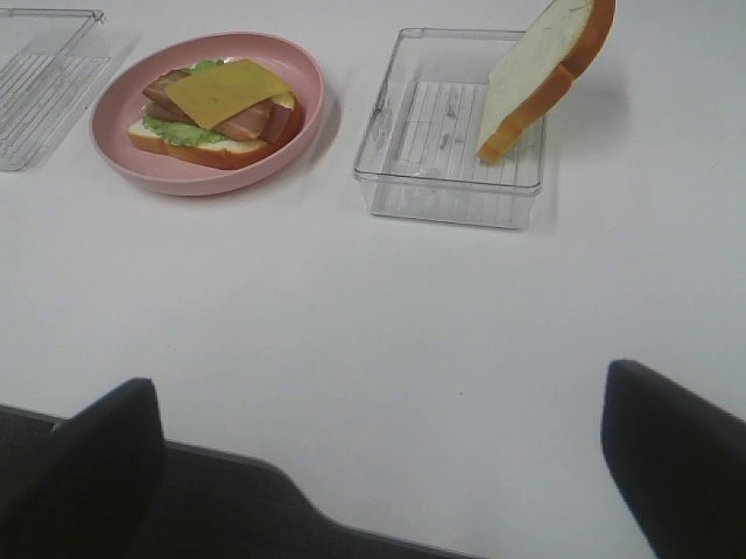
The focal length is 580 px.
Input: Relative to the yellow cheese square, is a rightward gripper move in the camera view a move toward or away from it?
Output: Away from.
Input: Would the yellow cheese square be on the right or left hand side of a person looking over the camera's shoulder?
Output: Left.
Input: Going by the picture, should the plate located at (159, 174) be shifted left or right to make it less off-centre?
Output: Right.
